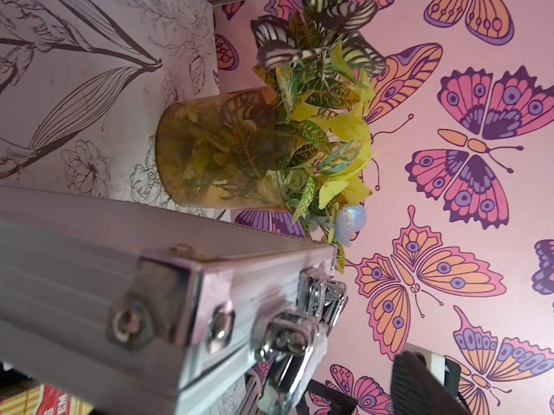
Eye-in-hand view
Depth to the vase at 217,144, please. Roughly is fine. Tell me briefly.
It's roughly 15 inches from the lens.
Within 2 inches, is the end effector aimed at the vase at 217,144? Reply YES or NO.
NO
